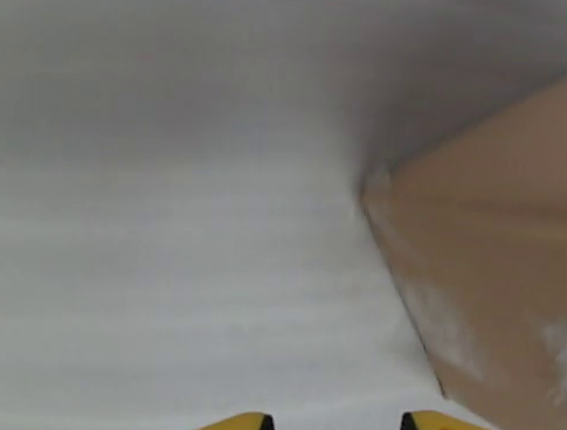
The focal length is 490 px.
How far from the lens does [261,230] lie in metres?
0.223

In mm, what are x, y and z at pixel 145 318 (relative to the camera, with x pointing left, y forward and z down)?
(62, 210, 46)

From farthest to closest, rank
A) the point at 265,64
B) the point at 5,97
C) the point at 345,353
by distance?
the point at 345,353 → the point at 265,64 → the point at 5,97

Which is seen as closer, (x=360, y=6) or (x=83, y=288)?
(x=83, y=288)

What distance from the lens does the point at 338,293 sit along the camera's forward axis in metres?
0.236

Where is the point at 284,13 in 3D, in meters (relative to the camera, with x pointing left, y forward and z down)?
(0.001, 0.219, -0.094)

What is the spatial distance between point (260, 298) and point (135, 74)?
0.376ft

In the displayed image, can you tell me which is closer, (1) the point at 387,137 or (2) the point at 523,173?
(2) the point at 523,173

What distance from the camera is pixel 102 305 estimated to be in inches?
8.02

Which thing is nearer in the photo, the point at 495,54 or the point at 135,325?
the point at 135,325

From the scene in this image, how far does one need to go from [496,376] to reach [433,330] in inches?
1.75

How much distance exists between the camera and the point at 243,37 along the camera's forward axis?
0.704 feet

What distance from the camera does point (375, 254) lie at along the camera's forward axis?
240 millimetres

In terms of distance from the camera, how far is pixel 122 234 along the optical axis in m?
0.205

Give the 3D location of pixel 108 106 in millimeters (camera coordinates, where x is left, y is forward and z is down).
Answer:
(76, 199, -46)

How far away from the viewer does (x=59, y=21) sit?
0.621 feet

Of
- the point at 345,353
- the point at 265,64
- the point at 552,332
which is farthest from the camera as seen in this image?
the point at 345,353

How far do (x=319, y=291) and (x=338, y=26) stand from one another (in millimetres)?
128

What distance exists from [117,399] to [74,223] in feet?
0.270

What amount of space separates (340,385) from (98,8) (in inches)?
8.43

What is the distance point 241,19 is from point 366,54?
6.4 centimetres

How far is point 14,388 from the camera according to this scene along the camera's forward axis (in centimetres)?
19.2

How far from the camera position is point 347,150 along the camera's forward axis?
0.232m
